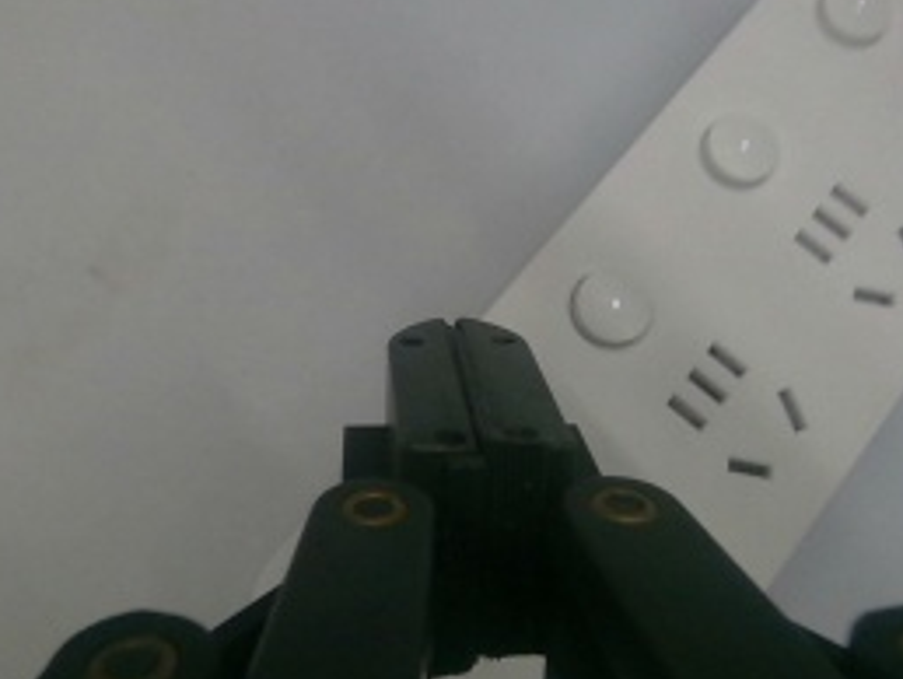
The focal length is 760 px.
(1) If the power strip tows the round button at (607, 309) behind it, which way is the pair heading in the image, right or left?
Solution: right
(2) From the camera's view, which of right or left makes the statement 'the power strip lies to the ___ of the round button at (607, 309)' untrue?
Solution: left
